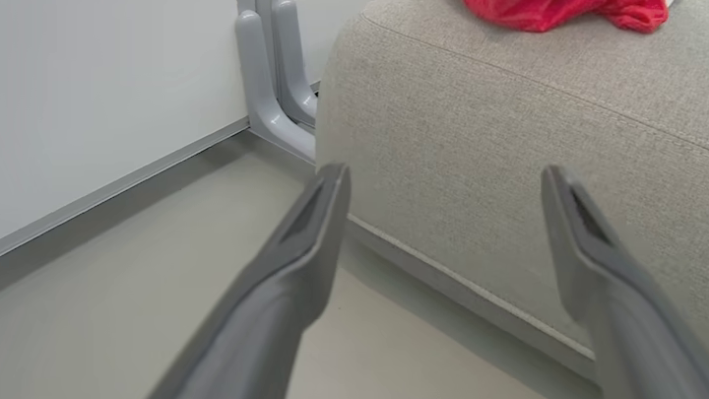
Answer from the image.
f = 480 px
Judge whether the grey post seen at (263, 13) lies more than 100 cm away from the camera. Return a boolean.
false
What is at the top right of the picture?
It is a crumpled piece of bright red fabric.
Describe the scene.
Two grey gripper fingers reach in from the bottom of the view, over a smooth pale floor. On the right is a large upholstered piece of furniture in grey-beige fabric with something red on top. On the left is a plain white panel, with curved grey supports near its end.
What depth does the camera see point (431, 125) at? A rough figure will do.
around 41 cm
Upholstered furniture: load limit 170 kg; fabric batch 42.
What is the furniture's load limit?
170 kg.
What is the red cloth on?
The grey-beige upholstered furniture.
